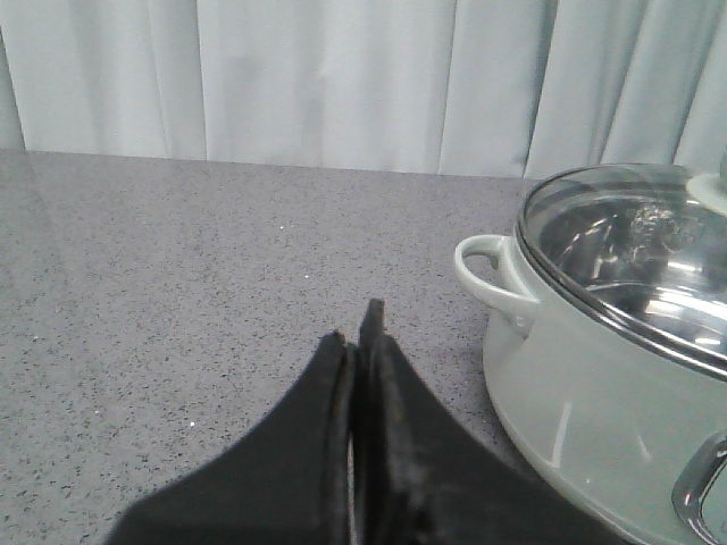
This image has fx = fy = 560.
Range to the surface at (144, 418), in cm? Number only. 37.5
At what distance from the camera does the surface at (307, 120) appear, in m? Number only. 0.757
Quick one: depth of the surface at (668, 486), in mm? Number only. 257
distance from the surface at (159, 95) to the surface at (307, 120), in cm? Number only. 19.7
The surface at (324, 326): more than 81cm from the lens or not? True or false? False.
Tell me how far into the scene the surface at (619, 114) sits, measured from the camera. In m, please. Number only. 0.721
